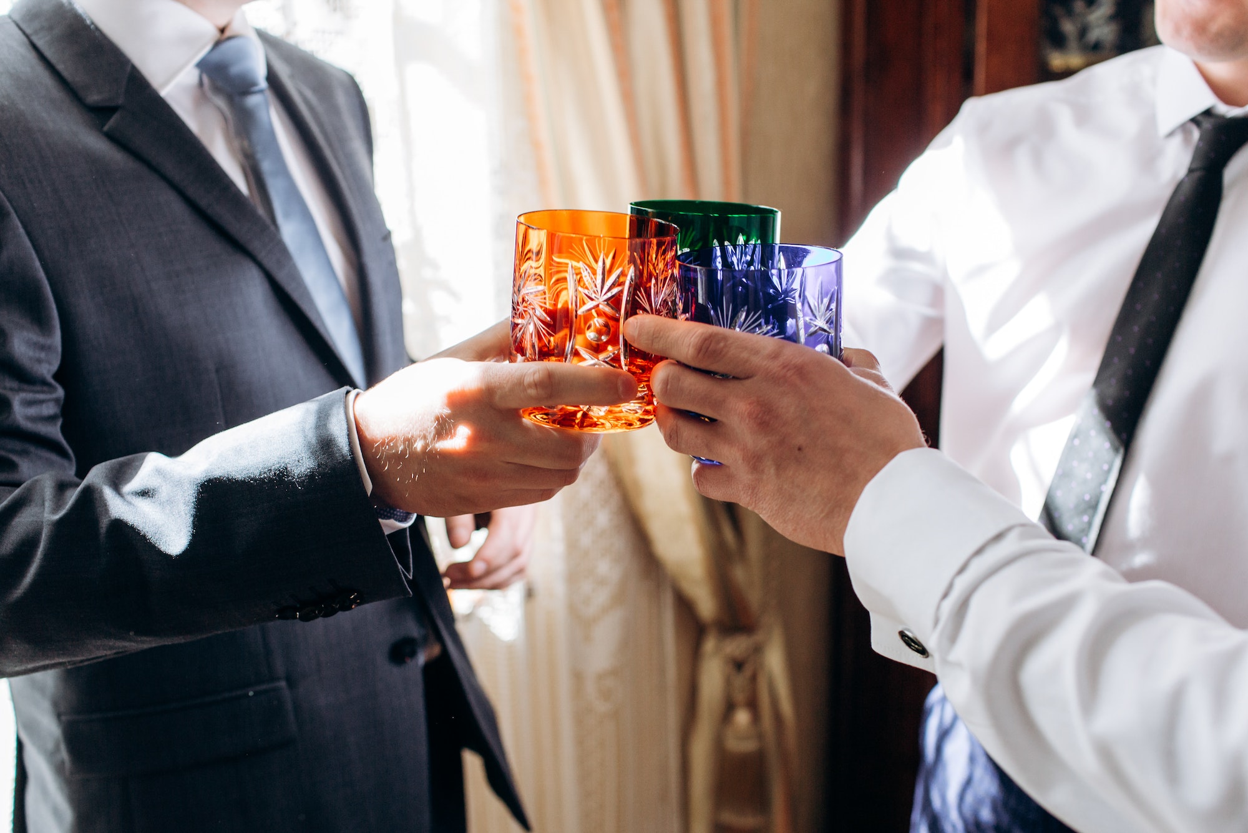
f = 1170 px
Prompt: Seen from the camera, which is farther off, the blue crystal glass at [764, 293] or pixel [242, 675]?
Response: Pixel [242, 675]

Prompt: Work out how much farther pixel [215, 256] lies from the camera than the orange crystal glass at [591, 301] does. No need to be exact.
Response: 0.10 m

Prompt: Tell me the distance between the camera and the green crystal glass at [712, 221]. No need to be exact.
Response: 0.59 m

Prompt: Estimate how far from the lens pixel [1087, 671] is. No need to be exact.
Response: 0.52 m

